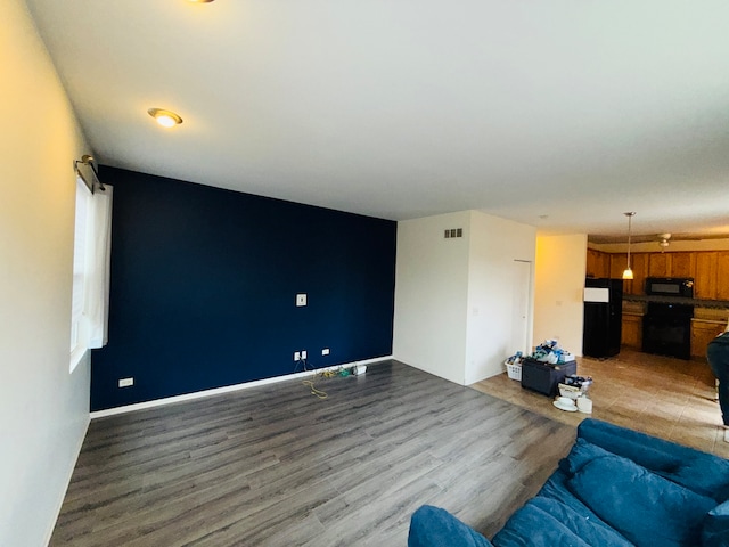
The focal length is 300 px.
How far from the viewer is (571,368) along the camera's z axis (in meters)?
4.32

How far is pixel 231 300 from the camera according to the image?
13.0 feet

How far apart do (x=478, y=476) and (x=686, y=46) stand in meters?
2.86

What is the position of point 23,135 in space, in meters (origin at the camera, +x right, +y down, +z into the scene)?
(-1.44, -0.59, 1.29)

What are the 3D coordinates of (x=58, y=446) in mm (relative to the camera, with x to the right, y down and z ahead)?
(-1968, 1111, 1956)

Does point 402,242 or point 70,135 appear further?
point 402,242

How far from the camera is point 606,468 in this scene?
65.9 inches

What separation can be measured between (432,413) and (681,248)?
7439 mm

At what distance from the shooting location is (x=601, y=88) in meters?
1.56

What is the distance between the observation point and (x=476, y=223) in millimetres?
4539

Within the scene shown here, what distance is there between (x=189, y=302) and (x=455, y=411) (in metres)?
3.44

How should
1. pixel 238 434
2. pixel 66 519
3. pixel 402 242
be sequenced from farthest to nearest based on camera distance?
1. pixel 402 242
2. pixel 238 434
3. pixel 66 519

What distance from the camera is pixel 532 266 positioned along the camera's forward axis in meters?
5.63

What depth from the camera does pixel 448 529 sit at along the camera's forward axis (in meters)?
1.16

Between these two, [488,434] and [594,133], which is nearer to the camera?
[594,133]

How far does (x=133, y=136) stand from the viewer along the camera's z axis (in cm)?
240

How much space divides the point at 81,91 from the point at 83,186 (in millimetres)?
1025

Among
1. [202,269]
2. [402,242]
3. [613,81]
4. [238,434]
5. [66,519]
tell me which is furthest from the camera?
[402,242]

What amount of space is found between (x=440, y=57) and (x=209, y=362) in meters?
3.92

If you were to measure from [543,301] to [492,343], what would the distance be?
113 inches

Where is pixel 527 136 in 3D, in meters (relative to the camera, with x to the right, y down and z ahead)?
(1.13, -0.95, 2.11)

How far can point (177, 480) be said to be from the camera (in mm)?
2281

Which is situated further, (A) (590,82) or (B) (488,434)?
(B) (488,434)
